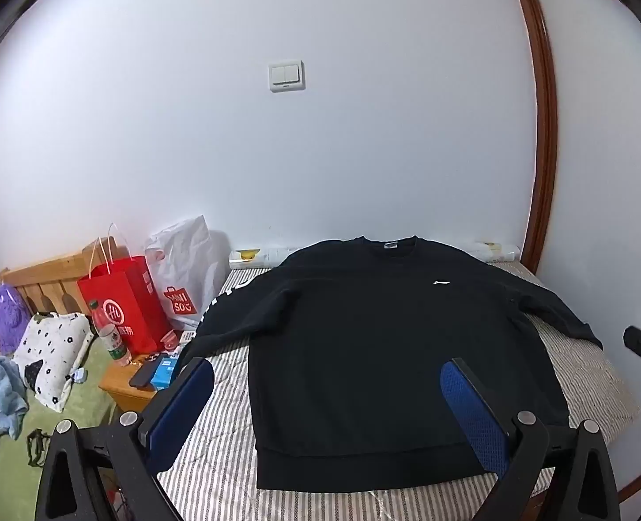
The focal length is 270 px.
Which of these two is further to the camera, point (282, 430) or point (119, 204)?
point (119, 204)

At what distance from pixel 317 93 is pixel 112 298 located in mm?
762

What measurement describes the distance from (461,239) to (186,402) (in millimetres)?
835

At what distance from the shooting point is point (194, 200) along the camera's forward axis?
698 mm

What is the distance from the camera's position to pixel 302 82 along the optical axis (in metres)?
0.571

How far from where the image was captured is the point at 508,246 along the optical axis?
0.715 metres

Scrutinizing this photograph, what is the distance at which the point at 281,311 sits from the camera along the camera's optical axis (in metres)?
0.513

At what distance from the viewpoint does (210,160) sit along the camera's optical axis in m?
0.654

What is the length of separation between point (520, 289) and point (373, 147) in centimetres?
51.6

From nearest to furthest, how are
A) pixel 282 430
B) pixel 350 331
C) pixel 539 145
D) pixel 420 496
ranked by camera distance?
pixel 420 496
pixel 282 430
pixel 350 331
pixel 539 145

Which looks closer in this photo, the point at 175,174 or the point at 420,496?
the point at 420,496

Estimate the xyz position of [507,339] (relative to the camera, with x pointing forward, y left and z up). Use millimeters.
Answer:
(394, -341, -139)

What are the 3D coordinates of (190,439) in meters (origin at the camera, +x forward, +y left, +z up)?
(0.286, 0.186, -0.247)

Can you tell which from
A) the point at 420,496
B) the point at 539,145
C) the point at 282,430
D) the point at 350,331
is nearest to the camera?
the point at 420,496

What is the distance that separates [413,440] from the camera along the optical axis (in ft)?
0.886

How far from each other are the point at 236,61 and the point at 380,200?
1.793 ft

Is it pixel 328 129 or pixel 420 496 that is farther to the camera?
pixel 328 129

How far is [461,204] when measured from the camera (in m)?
0.706

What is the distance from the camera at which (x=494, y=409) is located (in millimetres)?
63

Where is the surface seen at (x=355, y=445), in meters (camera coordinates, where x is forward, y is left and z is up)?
(0.274, -0.042, -0.225)

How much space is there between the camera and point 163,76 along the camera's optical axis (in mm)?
534

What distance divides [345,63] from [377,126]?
19.2 cm

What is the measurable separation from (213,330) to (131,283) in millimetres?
304
